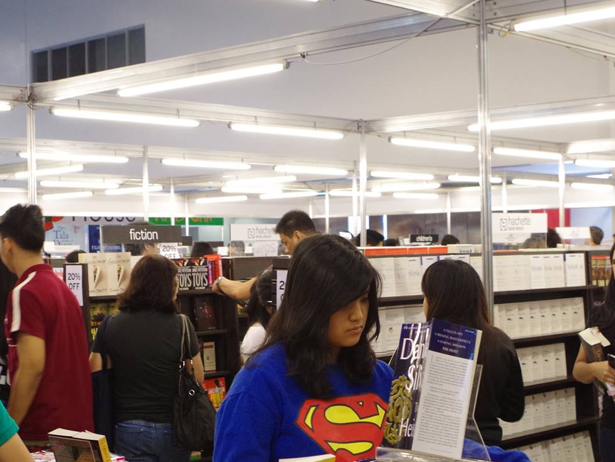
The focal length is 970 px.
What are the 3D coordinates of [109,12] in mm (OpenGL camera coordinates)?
(-3928, 4323, -19412)

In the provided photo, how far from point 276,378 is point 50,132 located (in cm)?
2036

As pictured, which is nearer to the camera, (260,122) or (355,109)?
(260,122)

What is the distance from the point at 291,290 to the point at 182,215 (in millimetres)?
18603

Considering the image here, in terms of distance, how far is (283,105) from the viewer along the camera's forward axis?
717 inches

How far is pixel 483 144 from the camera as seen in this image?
673cm

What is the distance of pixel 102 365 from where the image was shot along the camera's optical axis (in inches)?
196

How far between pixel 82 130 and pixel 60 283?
56.1 feet

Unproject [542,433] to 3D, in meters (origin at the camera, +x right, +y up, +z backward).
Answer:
(1.65, -1.42, -6.83)

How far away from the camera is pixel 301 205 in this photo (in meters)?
22.1

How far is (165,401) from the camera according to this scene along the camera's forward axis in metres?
4.88

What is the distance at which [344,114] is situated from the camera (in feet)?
56.9

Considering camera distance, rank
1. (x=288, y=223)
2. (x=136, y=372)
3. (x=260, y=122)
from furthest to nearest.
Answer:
1. (x=260, y=122)
2. (x=288, y=223)
3. (x=136, y=372)

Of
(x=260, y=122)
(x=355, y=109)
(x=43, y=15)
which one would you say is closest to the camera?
(x=260, y=122)

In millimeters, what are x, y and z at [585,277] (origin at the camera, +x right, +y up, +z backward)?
(2062, -352, -7356)

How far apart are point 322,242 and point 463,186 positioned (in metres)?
16.9

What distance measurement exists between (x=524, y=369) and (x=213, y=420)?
2622 mm

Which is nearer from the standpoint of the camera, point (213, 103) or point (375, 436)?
point (375, 436)

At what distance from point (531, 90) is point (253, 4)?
5580 mm

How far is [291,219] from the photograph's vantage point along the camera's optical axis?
20.6 feet

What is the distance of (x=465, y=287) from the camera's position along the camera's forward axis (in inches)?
161

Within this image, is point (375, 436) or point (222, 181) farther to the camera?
point (222, 181)

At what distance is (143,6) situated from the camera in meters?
19.1
